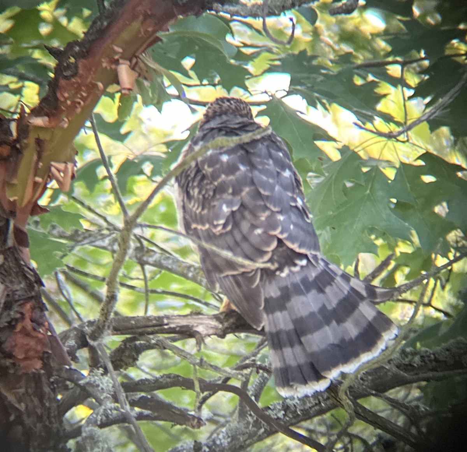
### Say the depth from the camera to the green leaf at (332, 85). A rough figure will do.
92 cm.

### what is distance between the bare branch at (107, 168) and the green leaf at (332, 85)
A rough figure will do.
30 cm.

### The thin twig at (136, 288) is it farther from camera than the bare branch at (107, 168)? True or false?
True.

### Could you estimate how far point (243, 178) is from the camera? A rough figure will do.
102 cm.

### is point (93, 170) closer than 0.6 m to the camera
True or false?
False.

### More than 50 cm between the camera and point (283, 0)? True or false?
True.

